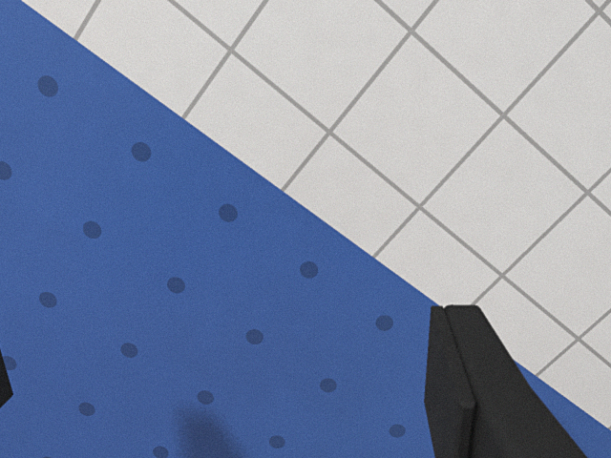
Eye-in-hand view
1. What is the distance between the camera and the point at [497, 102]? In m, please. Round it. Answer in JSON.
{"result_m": 0.11}
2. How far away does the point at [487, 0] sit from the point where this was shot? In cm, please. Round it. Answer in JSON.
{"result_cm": 11}
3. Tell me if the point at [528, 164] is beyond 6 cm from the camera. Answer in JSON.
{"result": true}
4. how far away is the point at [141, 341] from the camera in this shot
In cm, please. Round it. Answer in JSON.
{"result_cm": 14}
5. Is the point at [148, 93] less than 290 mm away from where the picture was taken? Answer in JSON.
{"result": true}
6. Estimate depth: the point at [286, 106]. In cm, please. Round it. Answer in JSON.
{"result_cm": 12}
